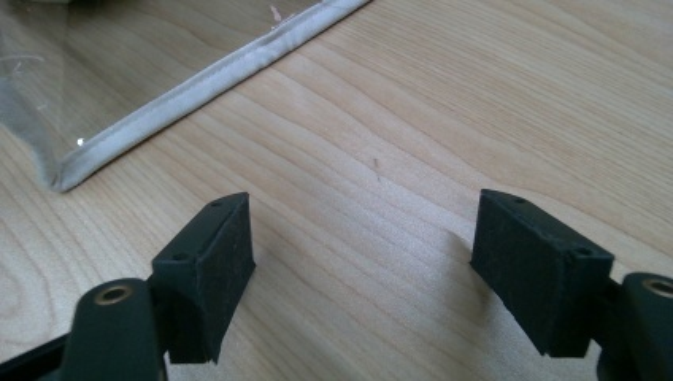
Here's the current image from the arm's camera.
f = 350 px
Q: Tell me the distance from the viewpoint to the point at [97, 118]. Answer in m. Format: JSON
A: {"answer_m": 0.136}
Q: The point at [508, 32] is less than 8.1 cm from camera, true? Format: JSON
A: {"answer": false}
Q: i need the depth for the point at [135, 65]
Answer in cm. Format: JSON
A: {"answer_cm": 15.0}
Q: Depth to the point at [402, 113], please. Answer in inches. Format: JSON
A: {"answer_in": 5.4}
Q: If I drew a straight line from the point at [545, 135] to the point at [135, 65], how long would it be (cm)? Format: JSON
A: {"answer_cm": 17.2}
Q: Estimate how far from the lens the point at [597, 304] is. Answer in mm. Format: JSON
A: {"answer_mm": 62}
